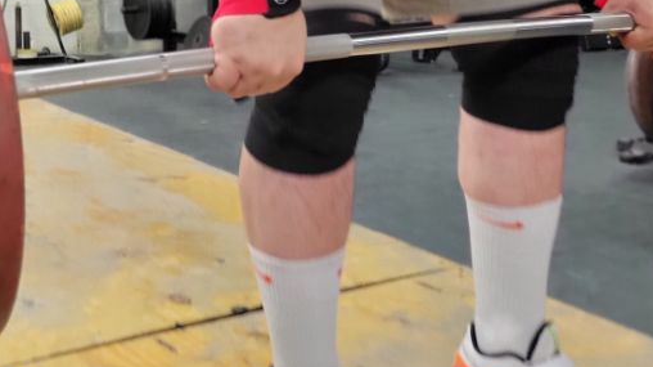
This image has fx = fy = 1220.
**Question:** How far away does the white sock @ (x=300, y=318) sit from the point where this was shot (feet)? Leave out the unit.
**Answer:** 4.9

**Question:** i need the depth for the black knee sleeve @ (x=316, y=104)
[feet] Leave out the unit.
**Answer:** 4.8

